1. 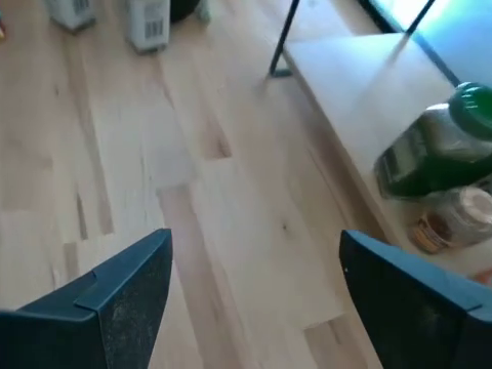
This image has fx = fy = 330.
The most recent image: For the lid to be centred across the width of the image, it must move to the left.
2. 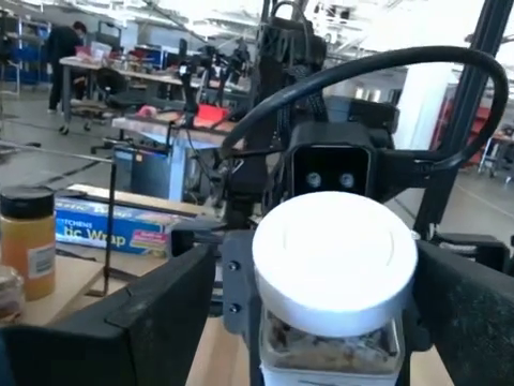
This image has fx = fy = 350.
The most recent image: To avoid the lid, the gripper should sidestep right.
